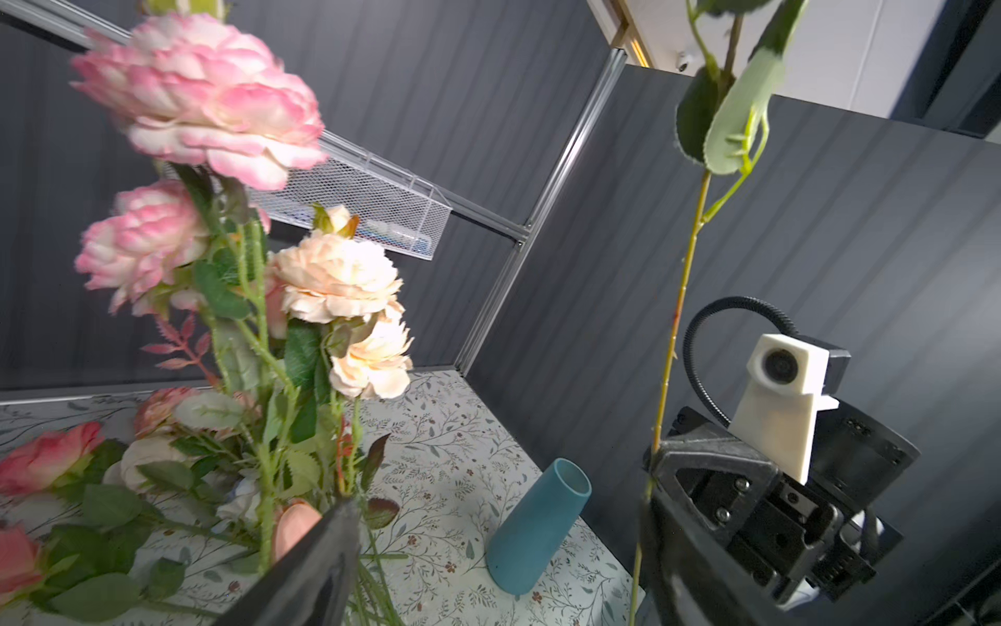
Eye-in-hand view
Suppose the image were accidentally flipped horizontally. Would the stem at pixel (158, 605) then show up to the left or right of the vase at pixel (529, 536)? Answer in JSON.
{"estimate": "right"}

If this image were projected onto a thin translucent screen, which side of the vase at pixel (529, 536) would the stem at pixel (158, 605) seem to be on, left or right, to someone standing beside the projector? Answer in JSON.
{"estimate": "left"}

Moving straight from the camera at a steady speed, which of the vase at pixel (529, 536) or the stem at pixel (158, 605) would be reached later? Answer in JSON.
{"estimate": "the vase"}

